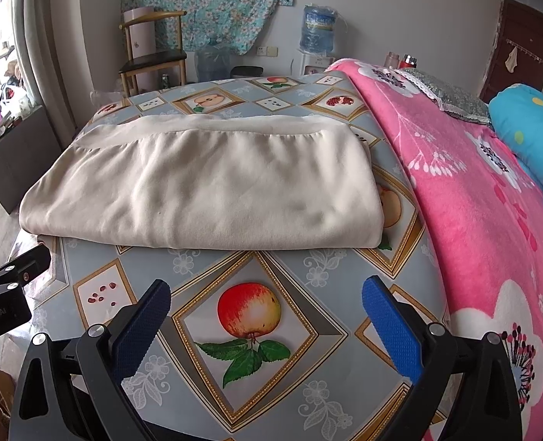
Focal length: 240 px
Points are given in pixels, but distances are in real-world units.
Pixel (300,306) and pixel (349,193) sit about 0.135 m from each other.
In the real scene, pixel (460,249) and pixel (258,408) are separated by 0.295 m, point to point.
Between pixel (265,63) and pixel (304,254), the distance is 1.952 m.
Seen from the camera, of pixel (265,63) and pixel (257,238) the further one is pixel (265,63).
